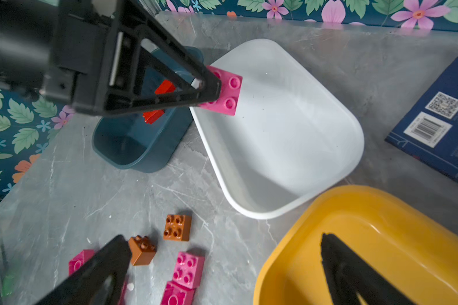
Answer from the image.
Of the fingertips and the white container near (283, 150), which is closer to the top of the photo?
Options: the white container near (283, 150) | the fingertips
the white container near (283, 150)

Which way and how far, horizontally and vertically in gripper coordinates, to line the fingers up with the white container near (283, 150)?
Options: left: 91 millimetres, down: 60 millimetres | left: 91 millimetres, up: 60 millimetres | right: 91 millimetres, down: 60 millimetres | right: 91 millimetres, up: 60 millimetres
right: 91 millimetres, down: 60 millimetres

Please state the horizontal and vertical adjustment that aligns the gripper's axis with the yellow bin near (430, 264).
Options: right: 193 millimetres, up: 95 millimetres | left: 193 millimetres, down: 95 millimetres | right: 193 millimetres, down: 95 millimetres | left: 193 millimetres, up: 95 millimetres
right: 193 millimetres, down: 95 millimetres

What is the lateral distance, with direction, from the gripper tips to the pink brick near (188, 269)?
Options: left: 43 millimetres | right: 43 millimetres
left: 43 millimetres

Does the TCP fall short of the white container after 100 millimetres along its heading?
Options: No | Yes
Yes

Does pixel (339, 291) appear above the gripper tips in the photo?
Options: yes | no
no

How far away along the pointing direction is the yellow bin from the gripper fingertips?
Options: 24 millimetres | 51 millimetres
51 millimetres

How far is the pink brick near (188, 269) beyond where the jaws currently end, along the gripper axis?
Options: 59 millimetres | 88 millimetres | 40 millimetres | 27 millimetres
88 millimetres

